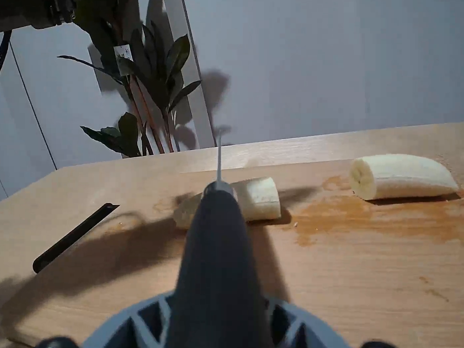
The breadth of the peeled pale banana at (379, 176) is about 3.1 cm.
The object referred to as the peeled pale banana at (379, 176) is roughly 7.1 cm long.
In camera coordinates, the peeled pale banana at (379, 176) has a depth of 22.3 cm.
